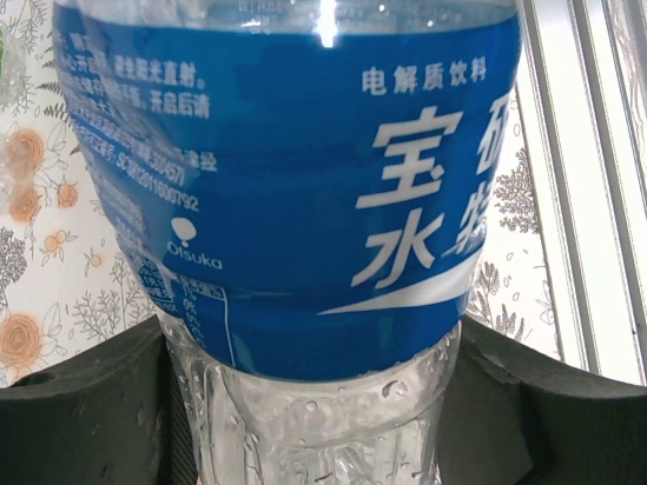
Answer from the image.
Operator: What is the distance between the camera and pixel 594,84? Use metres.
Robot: 0.289
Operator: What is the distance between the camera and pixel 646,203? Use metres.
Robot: 0.278
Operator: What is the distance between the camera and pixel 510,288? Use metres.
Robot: 0.287
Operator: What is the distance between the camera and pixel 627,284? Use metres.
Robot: 0.276
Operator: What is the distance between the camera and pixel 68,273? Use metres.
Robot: 0.343
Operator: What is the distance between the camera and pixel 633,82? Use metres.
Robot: 0.285
